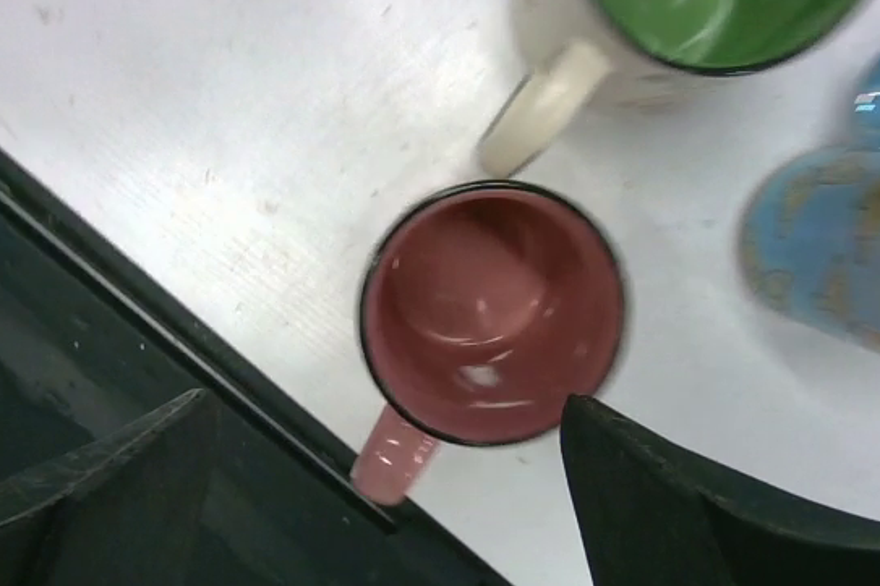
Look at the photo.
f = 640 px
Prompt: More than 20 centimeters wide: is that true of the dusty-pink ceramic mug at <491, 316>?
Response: No.

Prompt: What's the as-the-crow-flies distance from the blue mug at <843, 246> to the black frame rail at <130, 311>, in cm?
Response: About 31.8 centimeters.

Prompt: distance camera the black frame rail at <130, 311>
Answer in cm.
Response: About 33.0 centimeters.

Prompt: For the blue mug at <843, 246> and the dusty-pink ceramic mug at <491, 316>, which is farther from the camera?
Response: The dusty-pink ceramic mug.

